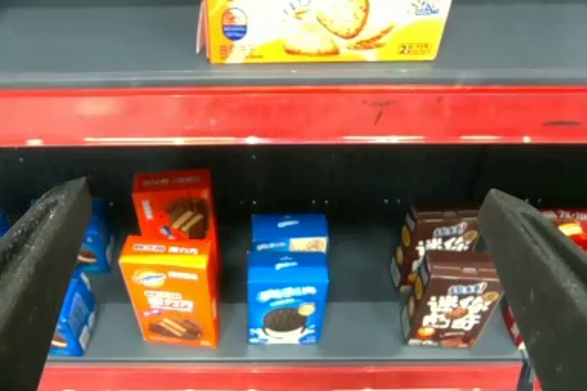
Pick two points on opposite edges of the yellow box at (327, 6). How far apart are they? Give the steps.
Actual size ≈ 16.6 cm
Edge pixels: (204, 6), (449, 6)
Size in pixels = 449 - 204 = 245 px
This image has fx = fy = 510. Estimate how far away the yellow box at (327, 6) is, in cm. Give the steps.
Distance = focal length · actual size / size in pixels = 510 · 16.6 / 245 = 34.6 cm
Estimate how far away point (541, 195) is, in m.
0.824
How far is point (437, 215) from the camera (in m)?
0.637
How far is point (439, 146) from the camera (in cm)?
75.7
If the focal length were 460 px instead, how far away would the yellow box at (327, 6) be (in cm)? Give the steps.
Distance = focal length · actual size / size in pixels = 460 · 16.6 / 245 = 31.2 cm
